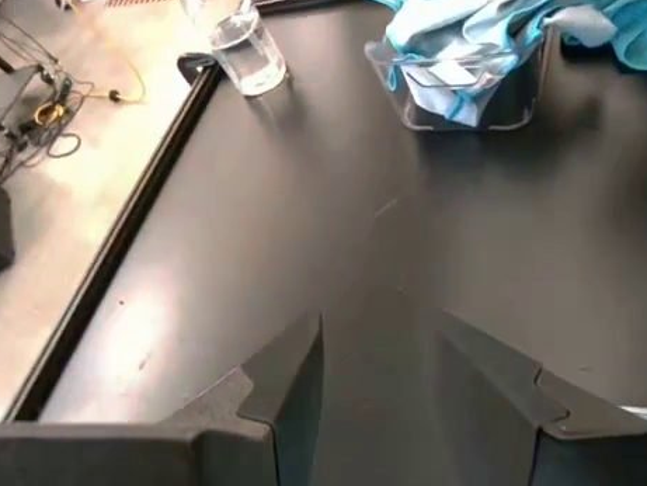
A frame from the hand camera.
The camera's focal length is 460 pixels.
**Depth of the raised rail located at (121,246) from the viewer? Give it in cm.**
61.0

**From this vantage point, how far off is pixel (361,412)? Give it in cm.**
38.3

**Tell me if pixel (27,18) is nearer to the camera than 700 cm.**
Yes.

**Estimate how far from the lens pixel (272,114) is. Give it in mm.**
634

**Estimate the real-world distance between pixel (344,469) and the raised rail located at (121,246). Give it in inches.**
16.4

